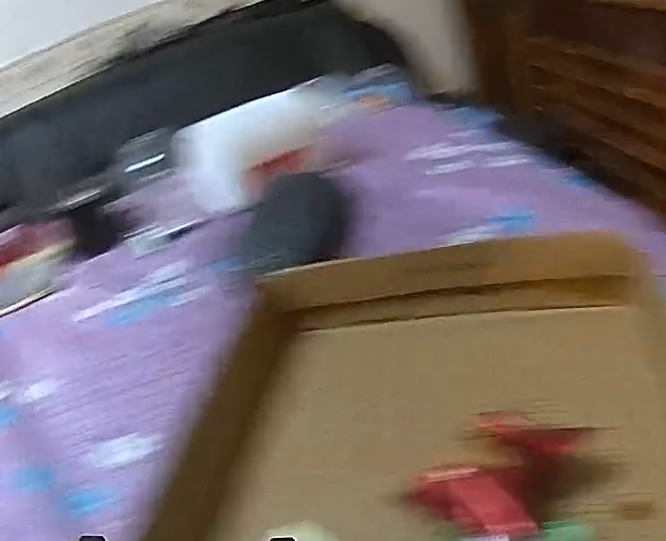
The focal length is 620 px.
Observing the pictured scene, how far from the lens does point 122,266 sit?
51.0 centimetres

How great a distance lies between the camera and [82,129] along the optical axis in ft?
4.679

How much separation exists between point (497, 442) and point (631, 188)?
3.408ft

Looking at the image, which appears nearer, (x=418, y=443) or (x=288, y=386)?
(x=418, y=443)

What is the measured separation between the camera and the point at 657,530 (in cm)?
18.8

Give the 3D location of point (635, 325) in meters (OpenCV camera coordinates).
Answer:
(0.159, 0.020, 0.293)

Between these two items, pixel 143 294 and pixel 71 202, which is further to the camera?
pixel 71 202

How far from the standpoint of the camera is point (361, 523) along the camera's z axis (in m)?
0.221

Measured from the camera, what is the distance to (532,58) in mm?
1317

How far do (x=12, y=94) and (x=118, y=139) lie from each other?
413mm

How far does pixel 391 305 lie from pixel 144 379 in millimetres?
148

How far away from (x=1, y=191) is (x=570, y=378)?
58.20 inches

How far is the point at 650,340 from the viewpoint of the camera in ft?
0.888

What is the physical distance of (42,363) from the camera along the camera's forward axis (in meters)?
0.386

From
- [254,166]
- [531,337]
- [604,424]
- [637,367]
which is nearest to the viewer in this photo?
[604,424]

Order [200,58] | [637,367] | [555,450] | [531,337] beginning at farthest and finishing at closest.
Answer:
1. [200,58]
2. [531,337]
3. [637,367]
4. [555,450]

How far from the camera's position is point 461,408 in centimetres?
26.8

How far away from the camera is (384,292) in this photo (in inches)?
13.10

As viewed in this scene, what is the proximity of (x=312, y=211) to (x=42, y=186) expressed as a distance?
1.219 m

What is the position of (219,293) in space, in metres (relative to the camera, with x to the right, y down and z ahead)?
(-0.078, 0.016, 0.417)

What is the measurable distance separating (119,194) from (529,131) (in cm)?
90.1

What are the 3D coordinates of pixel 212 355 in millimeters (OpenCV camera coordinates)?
(-70, 49, 350)

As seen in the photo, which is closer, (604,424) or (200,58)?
(604,424)
